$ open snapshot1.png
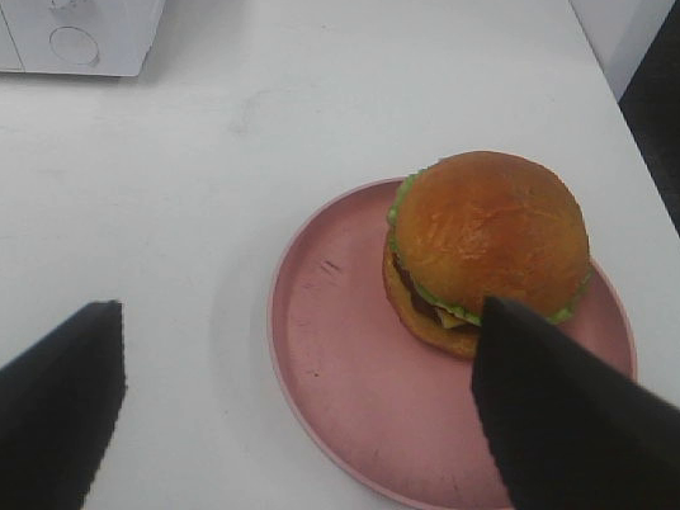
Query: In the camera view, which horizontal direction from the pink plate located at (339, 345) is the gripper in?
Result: Left.
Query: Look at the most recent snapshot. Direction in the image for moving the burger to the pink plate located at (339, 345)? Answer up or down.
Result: Down.
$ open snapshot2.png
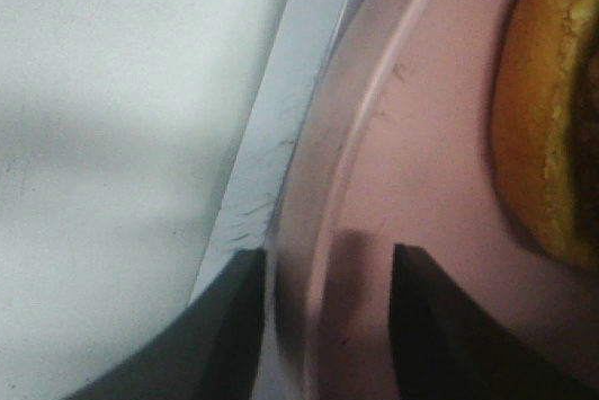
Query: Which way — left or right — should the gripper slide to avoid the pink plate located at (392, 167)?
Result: Left.
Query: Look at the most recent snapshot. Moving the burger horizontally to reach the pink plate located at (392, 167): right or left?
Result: Left.
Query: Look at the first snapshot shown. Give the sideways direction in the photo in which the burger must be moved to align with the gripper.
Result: Left.
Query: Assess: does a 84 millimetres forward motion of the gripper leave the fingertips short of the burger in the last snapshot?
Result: Nope.
